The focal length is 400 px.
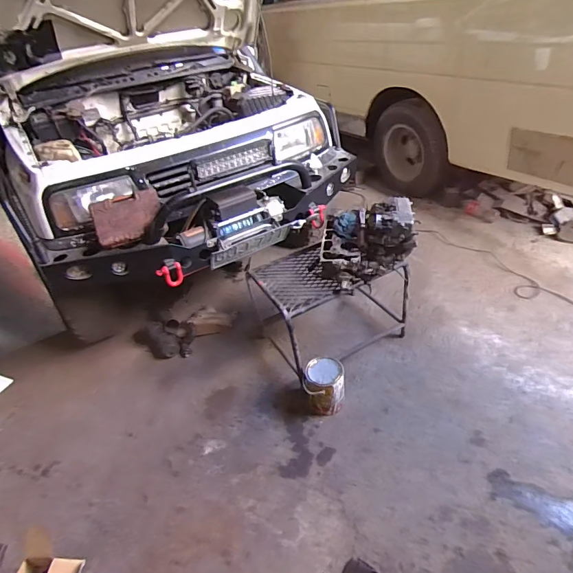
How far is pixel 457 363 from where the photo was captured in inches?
73.49

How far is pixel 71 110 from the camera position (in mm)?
2071

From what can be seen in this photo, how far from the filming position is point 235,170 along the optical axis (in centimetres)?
162.3

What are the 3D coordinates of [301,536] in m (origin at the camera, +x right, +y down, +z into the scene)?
(0.053, 0.892, 1.409)

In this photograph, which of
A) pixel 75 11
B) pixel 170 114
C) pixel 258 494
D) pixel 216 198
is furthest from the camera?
pixel 170 114

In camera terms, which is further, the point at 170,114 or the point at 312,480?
the point at 170,114

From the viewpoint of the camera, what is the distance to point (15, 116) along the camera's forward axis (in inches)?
83.50

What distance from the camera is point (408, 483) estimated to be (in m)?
1.455

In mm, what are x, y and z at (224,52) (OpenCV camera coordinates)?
(-391, -1471, 2487)

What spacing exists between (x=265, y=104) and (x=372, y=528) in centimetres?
201.2

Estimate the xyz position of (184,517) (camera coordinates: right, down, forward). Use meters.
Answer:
(-0.390, 0.885, 1.513)

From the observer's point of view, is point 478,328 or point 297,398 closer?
point 297,398

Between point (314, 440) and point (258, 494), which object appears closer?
point (258, 494)

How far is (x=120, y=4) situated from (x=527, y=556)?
2.914 m

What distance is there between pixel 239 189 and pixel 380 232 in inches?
24.72

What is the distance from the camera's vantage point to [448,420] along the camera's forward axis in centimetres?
163.6

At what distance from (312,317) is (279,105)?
3.926 ft

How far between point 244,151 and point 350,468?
1.335 m

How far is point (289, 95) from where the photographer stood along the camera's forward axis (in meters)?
2.168

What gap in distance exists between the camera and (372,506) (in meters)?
1.432

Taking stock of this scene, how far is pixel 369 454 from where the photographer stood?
5.204 ft

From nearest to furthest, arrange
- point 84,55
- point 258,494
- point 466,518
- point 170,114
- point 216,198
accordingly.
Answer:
point 466,518, point 258,494, point 216,198, point 84,55, point 170,114

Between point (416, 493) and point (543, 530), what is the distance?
0.409m
